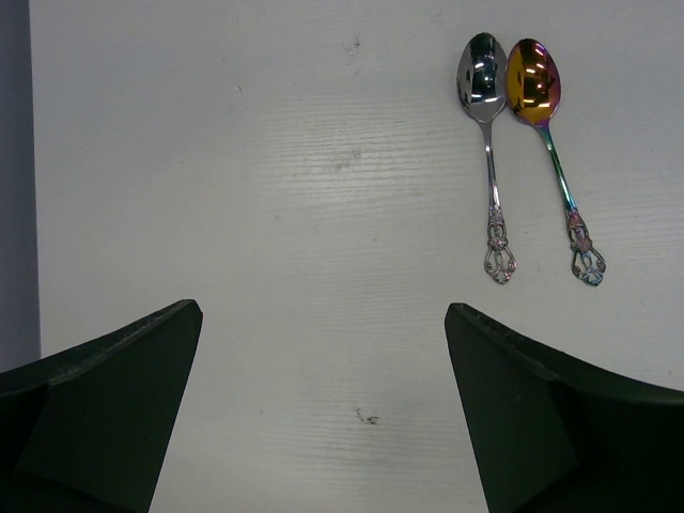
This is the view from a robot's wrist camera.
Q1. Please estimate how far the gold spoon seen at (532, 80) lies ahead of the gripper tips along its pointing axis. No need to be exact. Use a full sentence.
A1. Along the tool axis, the gold spoon seen at (532, 80) sits beyond the tool tip by 17 cm.

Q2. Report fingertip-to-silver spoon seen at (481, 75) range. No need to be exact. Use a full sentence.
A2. The distance from the fingertips to the silver spoon seen at (481, 75) is 21 cm.

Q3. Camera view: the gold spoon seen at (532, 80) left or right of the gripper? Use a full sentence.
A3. Relative to the end effector, the gold spoon seen at (532, 80) falls on the right.

